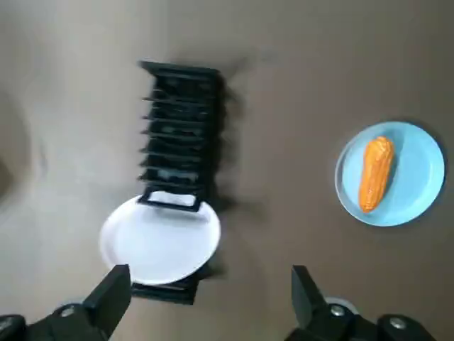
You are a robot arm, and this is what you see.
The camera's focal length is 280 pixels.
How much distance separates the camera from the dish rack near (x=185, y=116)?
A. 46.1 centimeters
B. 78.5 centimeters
A
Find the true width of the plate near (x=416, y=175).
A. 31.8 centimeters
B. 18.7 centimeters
B
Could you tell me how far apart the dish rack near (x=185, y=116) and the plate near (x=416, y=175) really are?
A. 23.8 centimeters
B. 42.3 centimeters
B
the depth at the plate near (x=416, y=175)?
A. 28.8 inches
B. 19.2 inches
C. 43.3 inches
B
